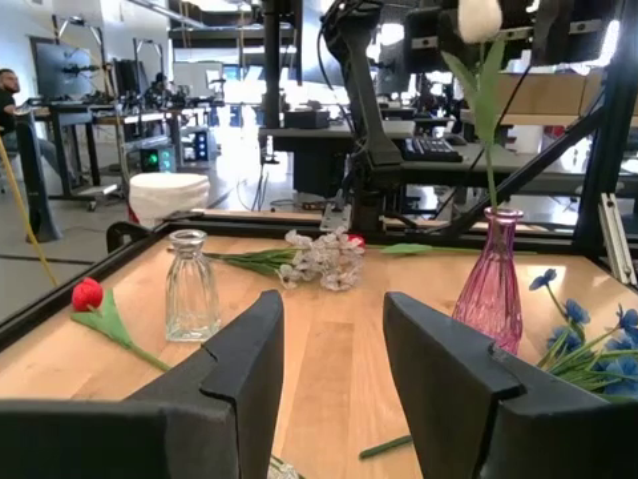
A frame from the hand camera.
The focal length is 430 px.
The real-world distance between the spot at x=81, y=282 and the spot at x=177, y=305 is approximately 17.1 cm.
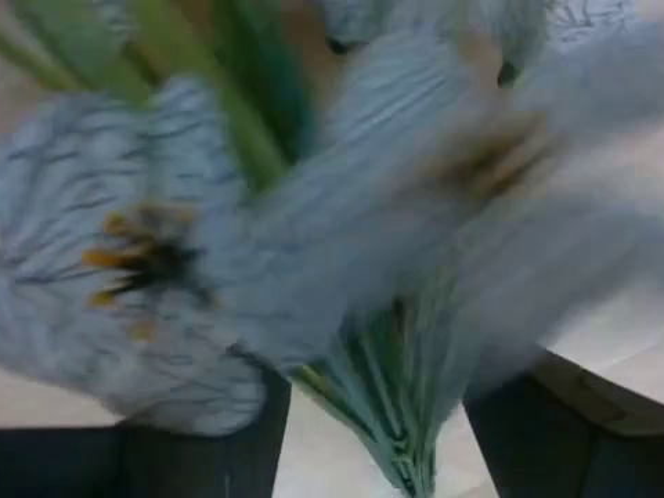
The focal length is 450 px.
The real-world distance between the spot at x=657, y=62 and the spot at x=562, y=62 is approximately 2.2 cm.
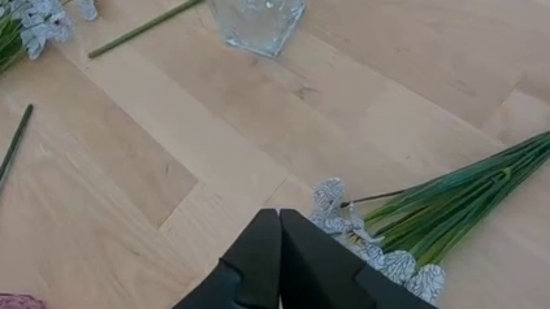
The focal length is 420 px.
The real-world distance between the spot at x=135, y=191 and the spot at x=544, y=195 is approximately 27.1 cm.
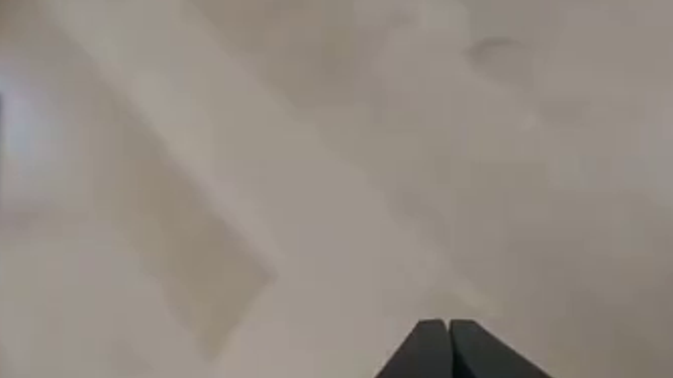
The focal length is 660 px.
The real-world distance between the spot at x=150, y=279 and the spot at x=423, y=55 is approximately 14.1 cm.
